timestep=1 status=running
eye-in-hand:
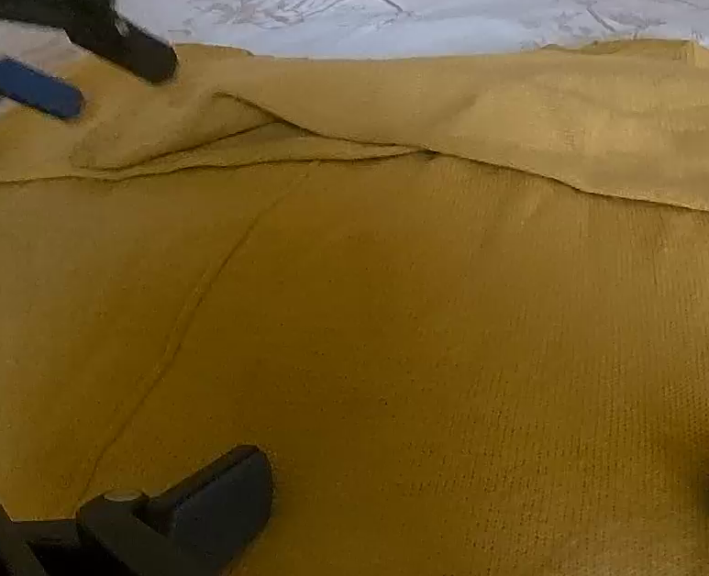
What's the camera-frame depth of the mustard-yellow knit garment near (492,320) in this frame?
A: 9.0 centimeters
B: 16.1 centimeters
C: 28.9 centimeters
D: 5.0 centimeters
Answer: B
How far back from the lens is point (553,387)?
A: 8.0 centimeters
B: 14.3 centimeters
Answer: B
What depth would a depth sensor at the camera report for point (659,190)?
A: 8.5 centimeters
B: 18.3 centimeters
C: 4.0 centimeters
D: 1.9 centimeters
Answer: B
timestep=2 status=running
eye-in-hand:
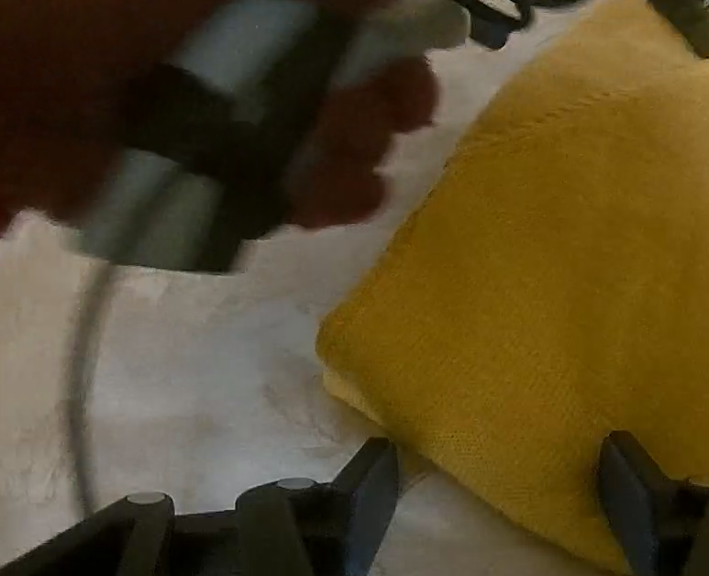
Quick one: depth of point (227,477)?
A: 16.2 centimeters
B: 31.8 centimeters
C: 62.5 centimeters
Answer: A
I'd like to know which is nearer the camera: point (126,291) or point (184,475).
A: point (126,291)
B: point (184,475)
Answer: B
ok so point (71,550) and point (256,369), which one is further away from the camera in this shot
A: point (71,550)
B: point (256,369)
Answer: B
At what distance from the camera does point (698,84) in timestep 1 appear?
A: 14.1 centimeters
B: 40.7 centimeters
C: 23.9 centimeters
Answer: C
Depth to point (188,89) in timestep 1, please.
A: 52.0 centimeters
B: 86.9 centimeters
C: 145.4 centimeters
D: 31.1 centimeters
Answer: D
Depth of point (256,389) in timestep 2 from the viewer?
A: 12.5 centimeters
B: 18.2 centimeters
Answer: B
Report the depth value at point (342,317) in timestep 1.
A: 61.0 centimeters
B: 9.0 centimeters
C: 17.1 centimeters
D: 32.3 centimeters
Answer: C
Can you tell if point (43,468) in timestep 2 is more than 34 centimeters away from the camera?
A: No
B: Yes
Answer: A
